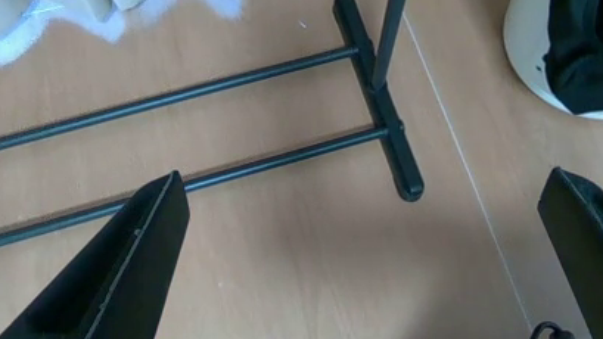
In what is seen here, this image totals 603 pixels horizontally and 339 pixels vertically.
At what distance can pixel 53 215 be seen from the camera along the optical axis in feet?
2.616

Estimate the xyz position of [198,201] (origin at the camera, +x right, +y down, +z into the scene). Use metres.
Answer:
(-0.164, 0.051, 0.791)

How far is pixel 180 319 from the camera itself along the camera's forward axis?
2.397 ft

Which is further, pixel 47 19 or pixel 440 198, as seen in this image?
pixel 47 19

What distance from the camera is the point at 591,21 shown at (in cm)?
54.5

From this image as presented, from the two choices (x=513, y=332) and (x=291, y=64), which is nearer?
(x=513, y=332)

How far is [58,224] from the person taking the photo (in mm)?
774

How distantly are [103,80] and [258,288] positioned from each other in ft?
1.516

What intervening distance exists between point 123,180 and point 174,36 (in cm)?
28.5

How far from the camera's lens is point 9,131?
33.69 inches

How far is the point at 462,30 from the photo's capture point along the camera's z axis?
89.7 centimetres

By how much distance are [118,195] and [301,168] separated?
0.298m

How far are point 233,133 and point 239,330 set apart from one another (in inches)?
12.84

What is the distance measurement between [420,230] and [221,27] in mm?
514

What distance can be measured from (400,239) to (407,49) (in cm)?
35.4

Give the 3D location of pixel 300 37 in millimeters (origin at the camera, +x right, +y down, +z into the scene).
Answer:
(0, -240, 901)

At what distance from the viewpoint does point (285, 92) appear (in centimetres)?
86.1

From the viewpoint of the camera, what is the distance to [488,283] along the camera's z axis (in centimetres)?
73.1

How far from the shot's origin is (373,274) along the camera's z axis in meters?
0.743

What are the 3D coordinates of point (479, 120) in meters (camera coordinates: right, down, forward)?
(0.312, -0.087, 0.830)

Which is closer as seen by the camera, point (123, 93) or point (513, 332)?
point (513, 332)
